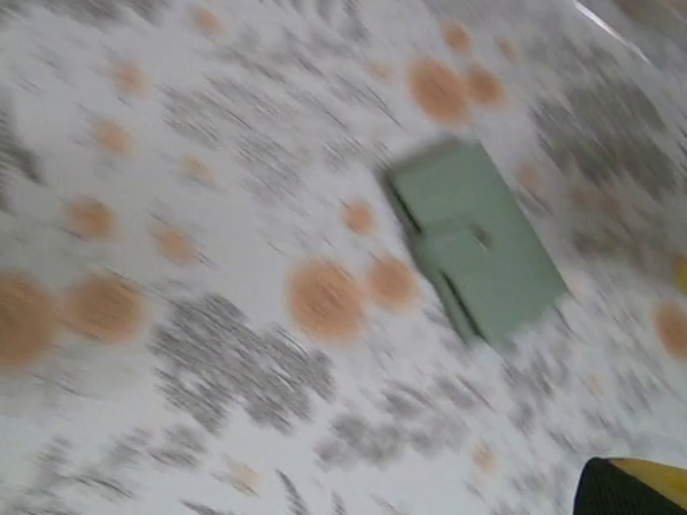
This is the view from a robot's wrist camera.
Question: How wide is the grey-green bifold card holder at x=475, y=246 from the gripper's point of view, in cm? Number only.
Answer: 11.2

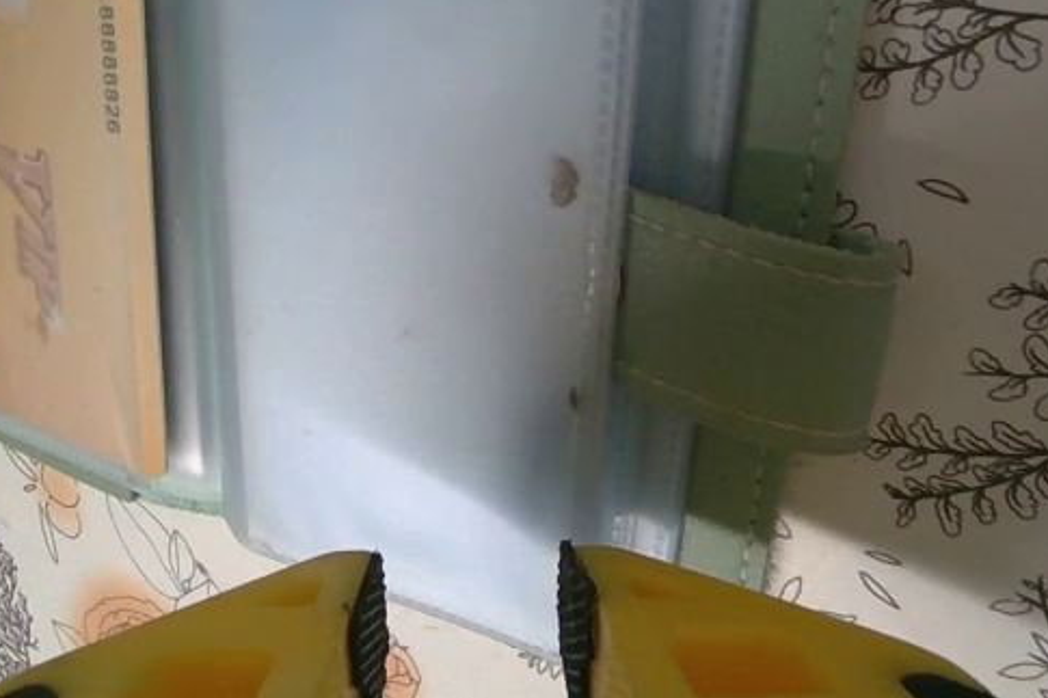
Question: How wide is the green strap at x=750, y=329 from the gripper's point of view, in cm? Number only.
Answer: 2.8

